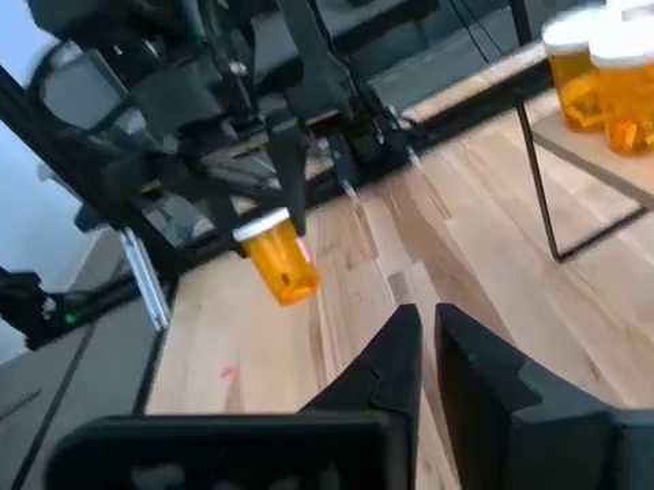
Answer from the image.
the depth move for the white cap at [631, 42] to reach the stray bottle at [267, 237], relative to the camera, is farther
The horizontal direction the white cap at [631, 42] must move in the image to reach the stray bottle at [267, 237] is left.
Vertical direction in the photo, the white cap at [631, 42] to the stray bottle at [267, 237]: down.
